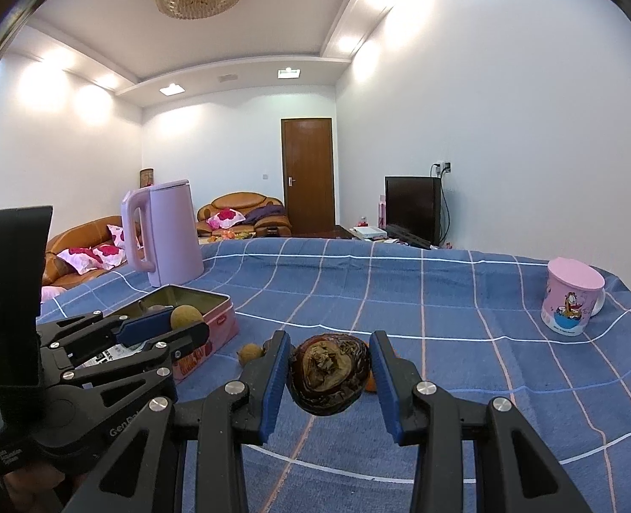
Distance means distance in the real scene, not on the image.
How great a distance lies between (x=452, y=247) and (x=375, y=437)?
1.638m

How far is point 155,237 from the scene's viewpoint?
0.455m

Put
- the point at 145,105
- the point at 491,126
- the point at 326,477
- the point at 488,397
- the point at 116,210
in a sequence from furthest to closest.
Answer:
the point at 145,105 → the point at 116,210 → the point at 491,126 → the point at 488,397 → the point at 326,477

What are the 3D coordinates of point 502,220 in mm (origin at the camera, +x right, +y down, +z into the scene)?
(951, -195, 1075)

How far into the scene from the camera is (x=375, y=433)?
16.1 centimetres

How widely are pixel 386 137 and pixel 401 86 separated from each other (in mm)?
588

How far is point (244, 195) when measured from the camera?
154.31 inches

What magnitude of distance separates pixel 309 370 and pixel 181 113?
4.961 meters

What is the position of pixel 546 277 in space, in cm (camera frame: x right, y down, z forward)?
(38.4, 2.8, 30.7)

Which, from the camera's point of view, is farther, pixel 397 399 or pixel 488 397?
pixel 488 397

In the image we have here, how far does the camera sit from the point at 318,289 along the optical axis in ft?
1.405

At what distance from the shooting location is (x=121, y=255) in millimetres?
2089

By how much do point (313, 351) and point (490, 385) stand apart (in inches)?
7.72

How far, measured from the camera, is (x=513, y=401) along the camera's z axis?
15.3cm

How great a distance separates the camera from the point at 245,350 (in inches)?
9.72

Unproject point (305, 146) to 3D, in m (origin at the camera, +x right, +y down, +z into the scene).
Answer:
(-0.179, -1.872, 4.158)

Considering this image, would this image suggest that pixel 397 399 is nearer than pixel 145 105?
Yes

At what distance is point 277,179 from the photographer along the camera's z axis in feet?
13.820

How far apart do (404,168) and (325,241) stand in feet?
6.263

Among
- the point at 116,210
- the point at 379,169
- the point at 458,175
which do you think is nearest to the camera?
the point at 458,175

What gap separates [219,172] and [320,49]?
99.20 inches

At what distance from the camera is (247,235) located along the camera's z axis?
2695 millimetres

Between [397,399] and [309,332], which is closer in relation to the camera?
[397,399]
